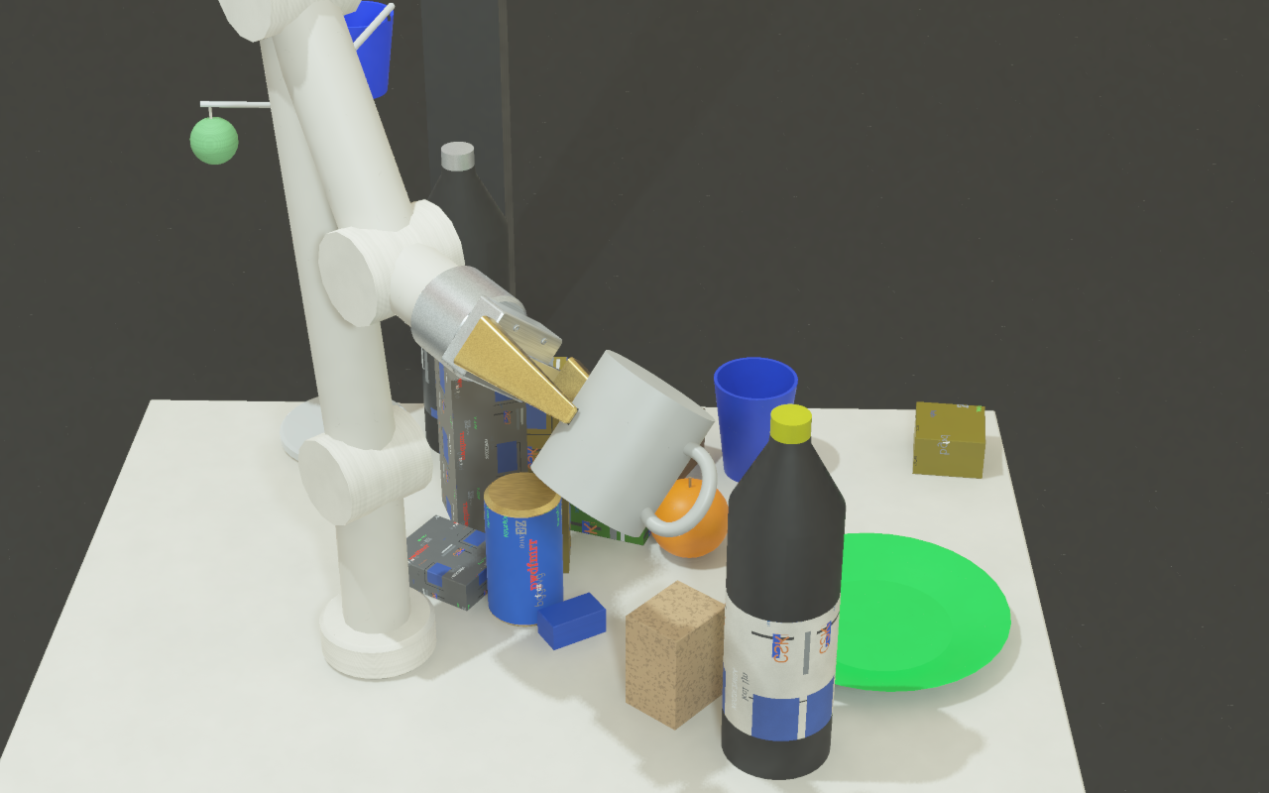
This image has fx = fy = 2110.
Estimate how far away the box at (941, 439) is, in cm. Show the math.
Actual size ≈ 6.7 cm
Edge pixels: (913, 437), (984, 442)
Apparent size = √((984 − 913)² + (442 − 437)²) = 71 px
Distance = focal length × actual size / apparent size = 2110 × 6.7 / 71 = 199.1 cm
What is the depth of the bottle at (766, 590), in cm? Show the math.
Actual size ≈ 8.6 cm
Edge pixels: (726, 588), (839, 595)
Apparent size = √((839 − 726)² + (595 − 588)²) = 113 px
Distance = focal length × actual size / apparent size = 2110 × 8.6 / 113 = 160.6 cm
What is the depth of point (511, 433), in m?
1.899
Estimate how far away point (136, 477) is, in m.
2.025
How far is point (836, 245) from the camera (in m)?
3.905
